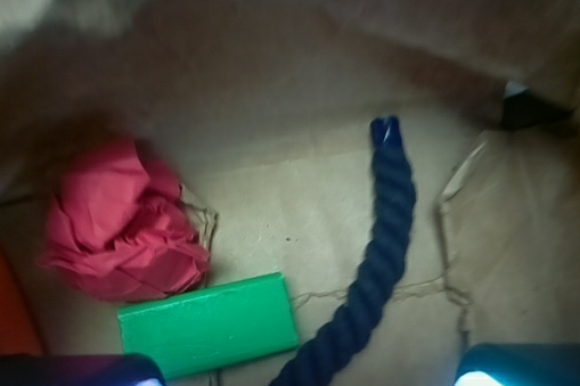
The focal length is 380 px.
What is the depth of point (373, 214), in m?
0.166
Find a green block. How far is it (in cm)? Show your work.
Position in the image: (210, 323)
Edge pixels: (124, 349), (291, 306)
Size in pixels = √((291 − 124)² + (349 − 306)²) = 172 px
True size ≈ 6.2 cm
Depth = focal length × true size ÷ size in pixels = 380 × 6.2 ÷ 172 = 13.7 cm
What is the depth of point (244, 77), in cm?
15.0
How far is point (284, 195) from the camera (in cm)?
16.5
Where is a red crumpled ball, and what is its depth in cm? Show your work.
Position in the image: (122, 227)
Edge pixels: (81, 157), (144, 300)
Size in pixels = √((144 − 81)² + (300 − 157)²) = 156 px
True size ≈ 5.2 cm
Depth = focal length × true size ÷ size in pixels = 380 × 5.2 ÷ 156 = 12.7 cm
